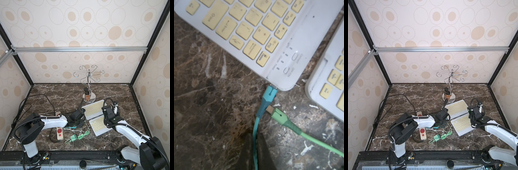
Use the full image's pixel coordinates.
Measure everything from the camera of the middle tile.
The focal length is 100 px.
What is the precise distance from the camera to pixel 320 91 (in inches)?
4.05

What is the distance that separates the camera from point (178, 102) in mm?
94

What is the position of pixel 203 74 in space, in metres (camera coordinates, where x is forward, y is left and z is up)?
(0.097, 0.059, 0.011)

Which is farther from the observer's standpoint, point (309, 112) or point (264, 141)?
point (309, 112)

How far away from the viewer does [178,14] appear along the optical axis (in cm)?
9.6

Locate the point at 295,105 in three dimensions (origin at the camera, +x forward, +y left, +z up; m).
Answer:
(0.104, -0.039, -0.021)

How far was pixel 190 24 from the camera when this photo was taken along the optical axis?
0.320ft

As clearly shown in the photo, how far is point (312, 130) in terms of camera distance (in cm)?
10.4

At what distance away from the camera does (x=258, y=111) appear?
9.8cm

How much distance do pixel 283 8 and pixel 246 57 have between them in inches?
2.51

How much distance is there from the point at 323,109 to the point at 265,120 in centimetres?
6.4

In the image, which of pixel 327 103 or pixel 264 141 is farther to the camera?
pixel 327 103

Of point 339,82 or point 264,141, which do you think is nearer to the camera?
point 264,141

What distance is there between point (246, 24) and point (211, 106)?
0.290ft

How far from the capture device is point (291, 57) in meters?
0.10

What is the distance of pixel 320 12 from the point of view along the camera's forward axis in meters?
0.11

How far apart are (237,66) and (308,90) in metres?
0.08
